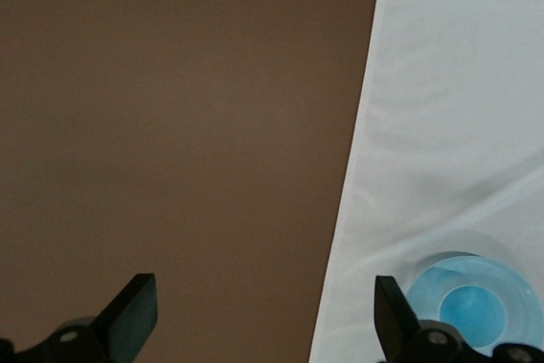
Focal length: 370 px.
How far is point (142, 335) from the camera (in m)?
0.137
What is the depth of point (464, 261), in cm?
50.5
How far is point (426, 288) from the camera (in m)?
0.513
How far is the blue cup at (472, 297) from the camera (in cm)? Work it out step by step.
Actual span ≈ 17.4 cm
Endpoints: (424, 271), (542, 336)
Span in the image = √((542 - 424)² + (336 - 271)²) = 135 px
Depth = focal length · actual span / span in the image = 370 · 17.4 / 135 = 47.7 cm
